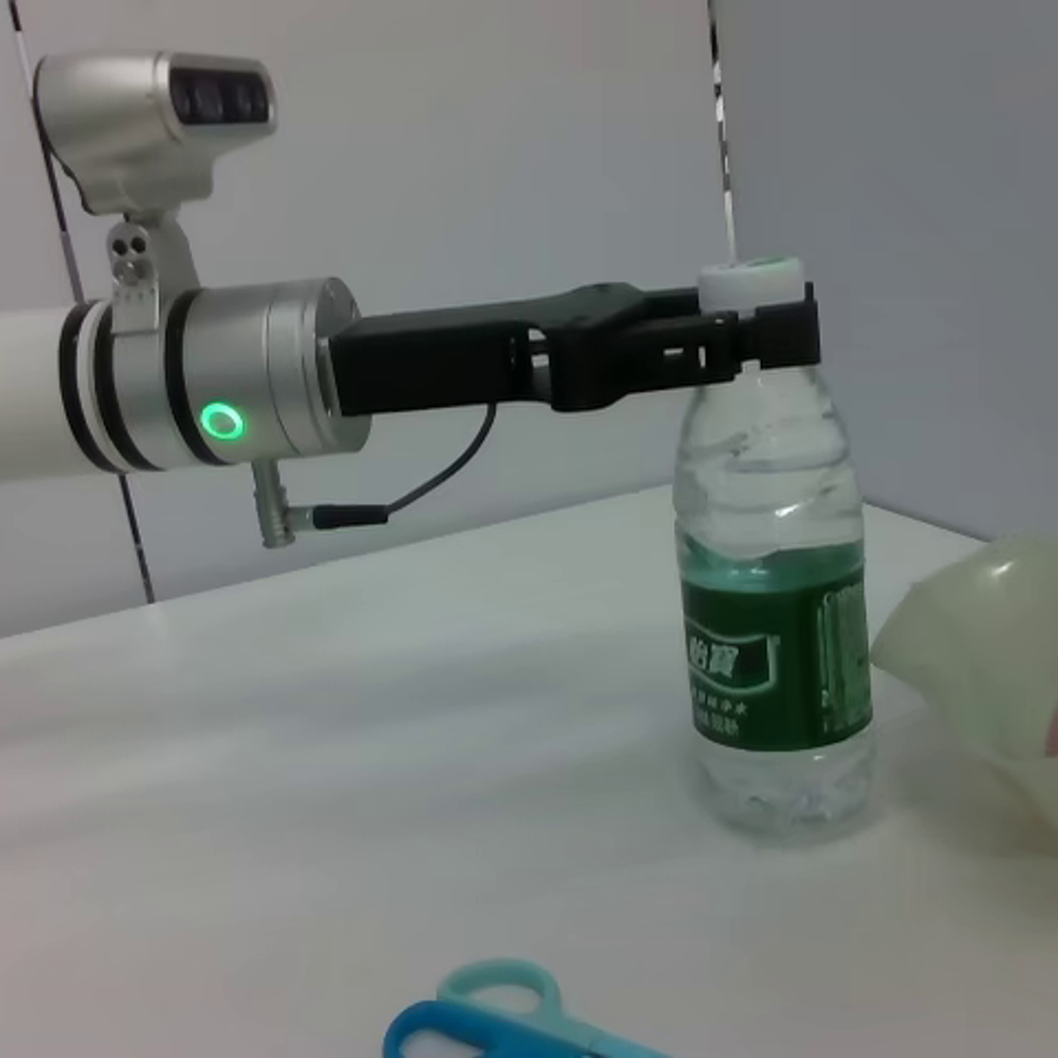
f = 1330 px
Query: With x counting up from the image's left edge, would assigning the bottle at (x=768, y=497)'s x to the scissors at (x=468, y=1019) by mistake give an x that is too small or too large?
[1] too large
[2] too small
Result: 1
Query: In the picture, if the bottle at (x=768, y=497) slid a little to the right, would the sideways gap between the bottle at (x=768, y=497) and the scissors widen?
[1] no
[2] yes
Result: 2
